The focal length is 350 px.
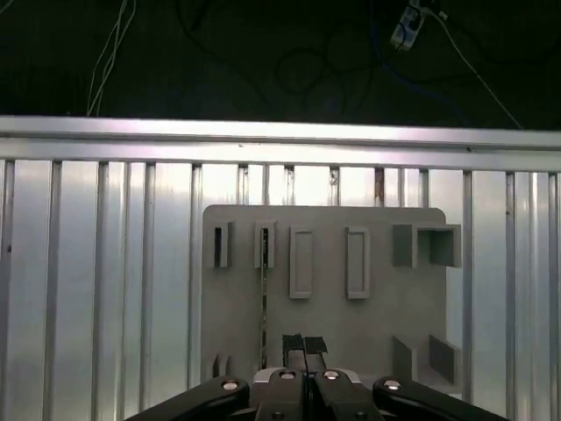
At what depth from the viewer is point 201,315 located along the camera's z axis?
0.947 feet

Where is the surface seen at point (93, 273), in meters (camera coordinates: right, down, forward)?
(-0.157, 0.049, 0.292)

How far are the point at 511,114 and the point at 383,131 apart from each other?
116.7 centimetres

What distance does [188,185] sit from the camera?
299mm

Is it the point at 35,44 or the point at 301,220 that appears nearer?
the point at 301,220

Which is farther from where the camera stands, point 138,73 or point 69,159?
point 138,73

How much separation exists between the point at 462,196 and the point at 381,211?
7.8 centimetres

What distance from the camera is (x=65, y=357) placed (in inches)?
11.39

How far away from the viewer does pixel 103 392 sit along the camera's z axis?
290mm

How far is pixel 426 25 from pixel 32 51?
1.322 metres

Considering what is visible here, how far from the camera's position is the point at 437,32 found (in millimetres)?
1180

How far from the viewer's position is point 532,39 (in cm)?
119.7

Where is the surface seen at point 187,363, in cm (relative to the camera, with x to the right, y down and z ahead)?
(-7.8, 12.6, 29.4)

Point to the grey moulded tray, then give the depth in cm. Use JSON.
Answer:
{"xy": [377, 317], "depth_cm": 29.2}

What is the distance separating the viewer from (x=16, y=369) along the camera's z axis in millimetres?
288

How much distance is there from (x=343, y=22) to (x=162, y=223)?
113.5cm

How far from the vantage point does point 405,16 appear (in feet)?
3.856

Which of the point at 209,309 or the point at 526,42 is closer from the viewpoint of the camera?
the point at 209,309
